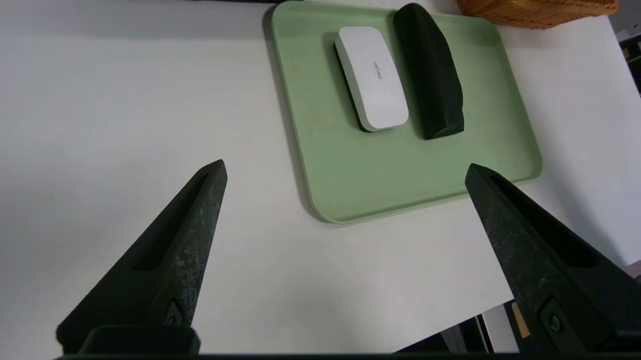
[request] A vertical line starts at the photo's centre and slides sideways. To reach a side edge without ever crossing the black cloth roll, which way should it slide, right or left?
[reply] left
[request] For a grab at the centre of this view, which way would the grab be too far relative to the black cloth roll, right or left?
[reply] left
